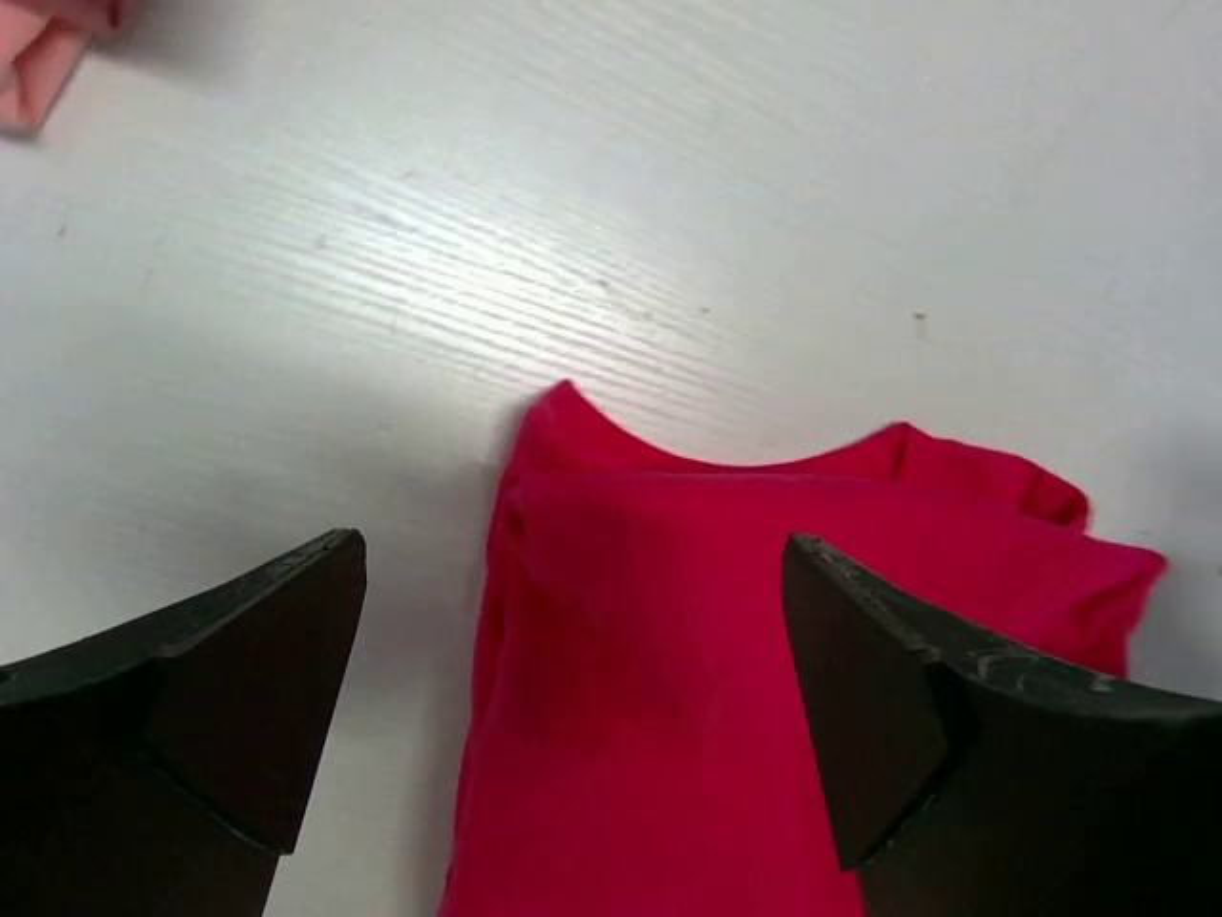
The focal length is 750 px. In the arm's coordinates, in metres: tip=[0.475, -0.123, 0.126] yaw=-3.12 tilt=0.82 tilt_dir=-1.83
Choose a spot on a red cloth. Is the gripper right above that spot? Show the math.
Red cloth: at (638, 782)
Spot straight below the gripper: (496, 488)
Offset right in the image ≈ 0.047 m
Offset up in the image ≈ -0.103 m
Image right, in the arm's axes = (cos(yaw), sin(yaw)) = (cos(-3.12), sin(-3.12)) = (-1.000, -0.022)
Image up, in the arm's axes = (-sin(yaw), cos(yaw)) = (0.022, -1.000)
Move = offset right × image right + offset up × image up = 0.047 × (-1.000, -0.022) + (-0.103) × (0.022, -1.000) = (-0.049, 0.102) m
New position = tip + move = (0.475, -0.123) + (-0.049, 0.102) = (0.426, -0.021) m
Distance to move = √((-0.049)² + 0.102²) = 0.113 m
Lined up (within 0.02 m)? 0.113 ≥ 0.02, so no
